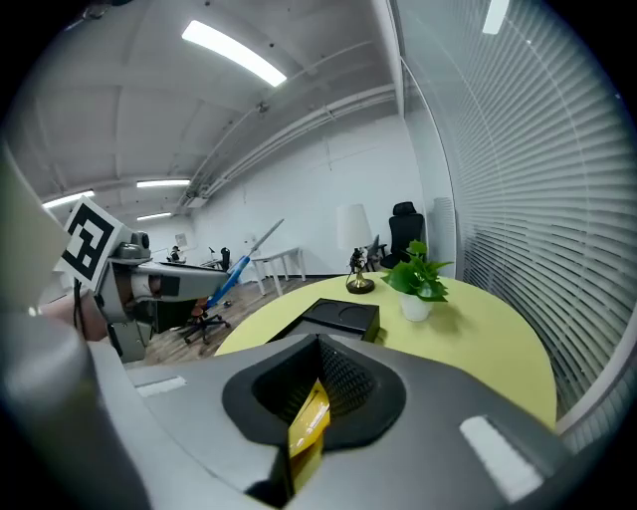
in the picture how much farther away pixel (x=348, y=270) is than pixel (x=217, y=339)
(A) 3.31 m (B) 2.05 m (C) 1.27 m

C

Find the depth of pixel (x=404, y=166).
(A) 0.36 m (B) 0.63 m (C) 1.09 m (D) 1.89 m

D

Would you say pixel (x=419, y=159) or pixel (x=306, y=183) is farther from the camera?
(A) pixel (x=419, y=159) (B) pixel (x=306, y=183)

B

Checking: how far is pixel (x=226, y=256) from my camera right now?
(A) 1.83 m (B) 3.82 m

B

Let me know the depth of pixel (x=280, y=197).
(A) 3.10 m (B) 2.00 m

A

